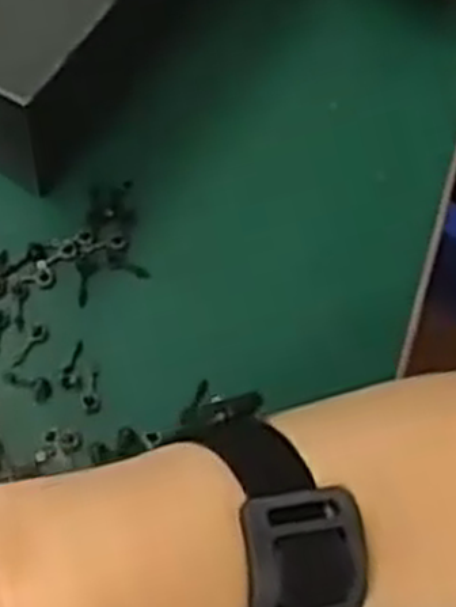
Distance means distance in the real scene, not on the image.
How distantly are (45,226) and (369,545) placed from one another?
0.539 ft

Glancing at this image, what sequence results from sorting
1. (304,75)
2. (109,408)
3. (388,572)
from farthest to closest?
(304,75)
(109,408)
(388,572)

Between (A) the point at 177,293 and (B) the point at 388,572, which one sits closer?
(B) the point at 388,572

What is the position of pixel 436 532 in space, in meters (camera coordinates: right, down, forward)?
(0.056, 0.061, 0.305)

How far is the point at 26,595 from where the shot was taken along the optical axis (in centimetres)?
25.2

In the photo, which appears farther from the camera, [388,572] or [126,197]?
[126,197]

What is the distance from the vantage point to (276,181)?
0.401 metres

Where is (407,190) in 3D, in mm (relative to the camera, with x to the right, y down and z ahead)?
(69, -43, 408)

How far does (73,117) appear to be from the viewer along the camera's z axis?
0.389 metres

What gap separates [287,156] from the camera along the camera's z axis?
403mm

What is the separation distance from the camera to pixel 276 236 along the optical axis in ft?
1.301

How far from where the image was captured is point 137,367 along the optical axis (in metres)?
0.382

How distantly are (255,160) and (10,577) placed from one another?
7.82 inches

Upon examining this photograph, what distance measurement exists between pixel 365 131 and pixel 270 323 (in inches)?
3.40

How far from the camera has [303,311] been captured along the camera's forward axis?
0.392m

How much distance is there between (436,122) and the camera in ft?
1.365

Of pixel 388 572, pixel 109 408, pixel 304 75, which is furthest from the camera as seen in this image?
pixel 304 75

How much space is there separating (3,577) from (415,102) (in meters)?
0.252

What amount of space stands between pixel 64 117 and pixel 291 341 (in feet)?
0.386

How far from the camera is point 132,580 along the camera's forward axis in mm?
263

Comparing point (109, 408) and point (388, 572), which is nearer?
point (388, 572)

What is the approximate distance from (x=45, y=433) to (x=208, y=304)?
0.074 meters

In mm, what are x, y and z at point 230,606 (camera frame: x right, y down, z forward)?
(0, 73, 272)
